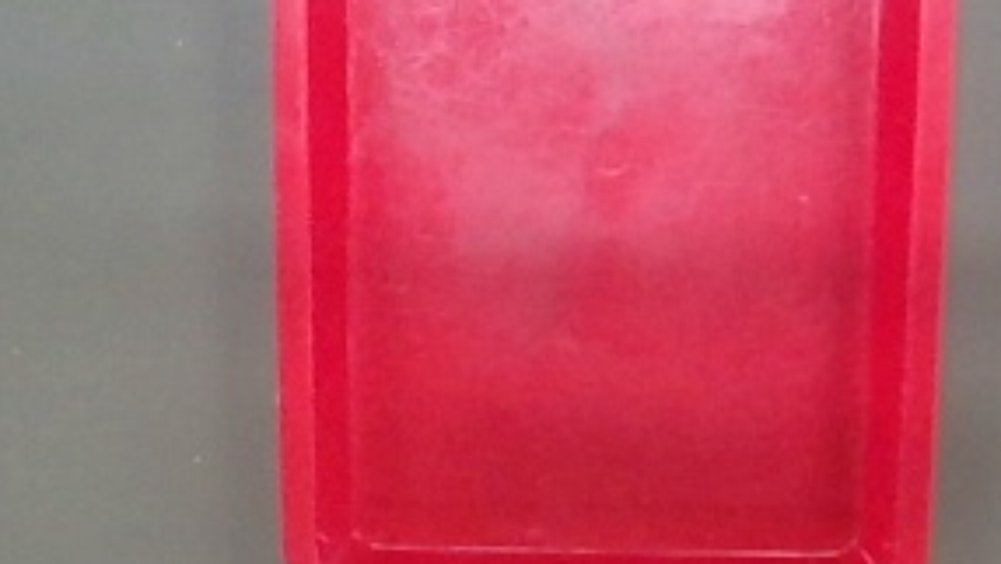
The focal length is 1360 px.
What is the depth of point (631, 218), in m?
0.564
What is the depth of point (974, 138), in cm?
56.1
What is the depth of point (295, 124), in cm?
52.9
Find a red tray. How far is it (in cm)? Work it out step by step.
Pixel: (614, 225)
Edges: (279, 214), (948, 225)
Apparent span = sqrt((948 - 279)^2 + (225 - 214)^2) = 669 px
Physical span: about 26.6 cm
Distance = focal length * physical span / apparent span = 1360 * 26.6 / 669 = 54.1 cm
